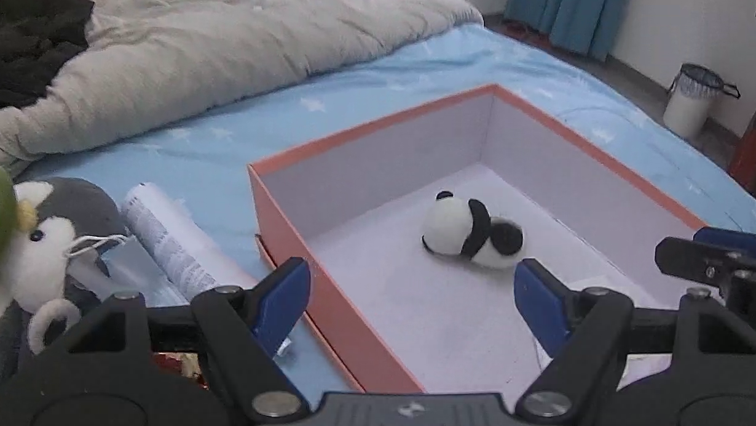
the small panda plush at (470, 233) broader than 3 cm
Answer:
Yes
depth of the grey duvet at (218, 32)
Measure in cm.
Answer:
59.4 cm
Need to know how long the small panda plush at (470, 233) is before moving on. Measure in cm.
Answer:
10.1 cm
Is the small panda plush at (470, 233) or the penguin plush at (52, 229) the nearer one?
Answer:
The penguin plush
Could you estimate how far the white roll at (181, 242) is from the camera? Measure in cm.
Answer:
37.3 cm
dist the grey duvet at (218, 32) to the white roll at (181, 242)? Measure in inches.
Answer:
13.5 in
